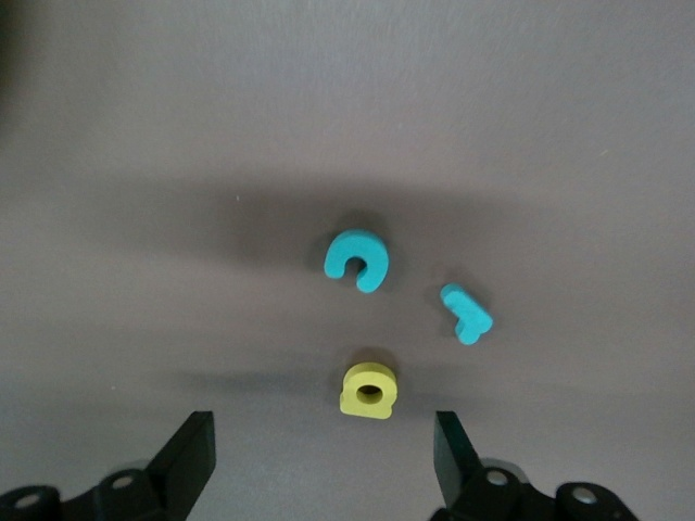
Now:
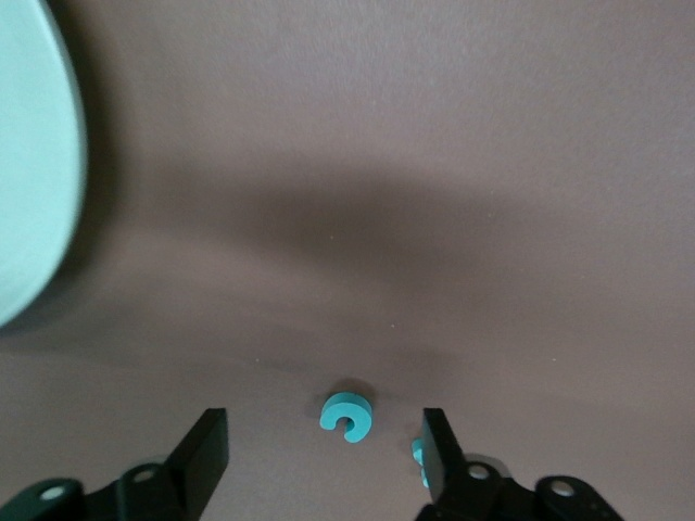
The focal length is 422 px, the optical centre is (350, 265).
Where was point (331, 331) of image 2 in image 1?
[325, 145]
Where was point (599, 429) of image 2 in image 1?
[667, 246]
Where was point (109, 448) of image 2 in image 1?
[73, 349]
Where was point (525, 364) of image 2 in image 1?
[569, 163]
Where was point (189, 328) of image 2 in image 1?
[146, 164]
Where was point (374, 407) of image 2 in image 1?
[389, 248]
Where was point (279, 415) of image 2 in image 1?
[274, 274]
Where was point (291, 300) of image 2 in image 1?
[269, 105]
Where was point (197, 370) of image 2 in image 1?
[164, 224]
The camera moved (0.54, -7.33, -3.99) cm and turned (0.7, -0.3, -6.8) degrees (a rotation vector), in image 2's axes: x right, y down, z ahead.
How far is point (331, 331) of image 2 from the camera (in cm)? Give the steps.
Match in image 1: (325, 145)
Lens distortion: small
With the camera's turn undone = (325, 145) rotated by (-0.7, 0.3, 6.8) degrees = (341, 149)
Shift in y = 149 − 331 = -182 px
Pixels from centre = 149 − 265 = -116 px
Depth = (focal length × move down − pixels from centre × move ahead) ÷ shift = (422 × (-7.33) − (-116) × (-3.99)) ÷ (-182) = (-3093.26 − 462.84) ÷ (-182) = -3556.1 ÷ (-182) = 19.5 cm
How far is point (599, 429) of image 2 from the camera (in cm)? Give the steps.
Match in image 1: (667, 246)
Lens distortion: small
With the camera's turn undone = (667, 246) rotated by (-0.7, 0.3, 6.8) degrees = (670, 289)
Shift in y = 289 − 429 = -140 px
Pixels from centre = 289 − 265 = 24 px
Depth = (focal length × move down − pixels from centre × move ahead) ÷ shift = (422 × (-7.33) − 24 × (-3.99)) ÷ (-140) = (-3093.26 − (-95.76)) ÷ (-140) = -2997.5 ÷ (-140) = 21.4 cm
